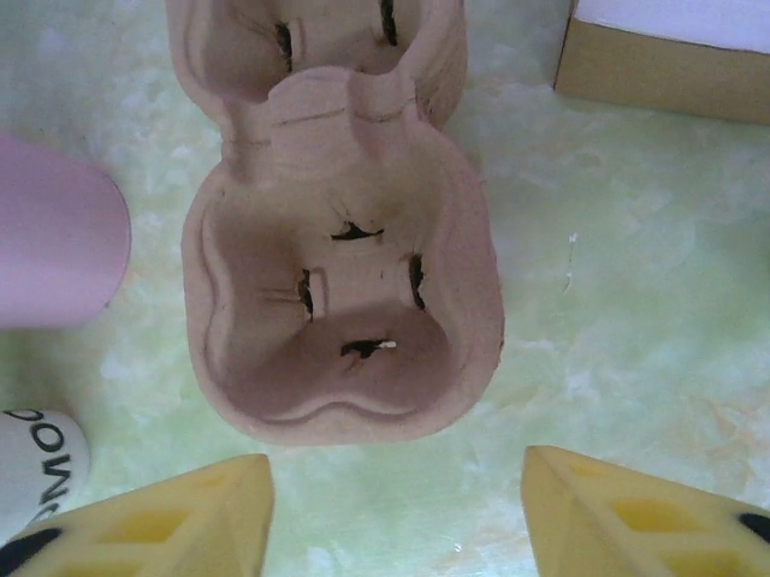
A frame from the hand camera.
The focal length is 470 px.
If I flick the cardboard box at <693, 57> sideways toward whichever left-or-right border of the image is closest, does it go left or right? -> right
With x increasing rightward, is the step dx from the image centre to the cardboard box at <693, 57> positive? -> yes
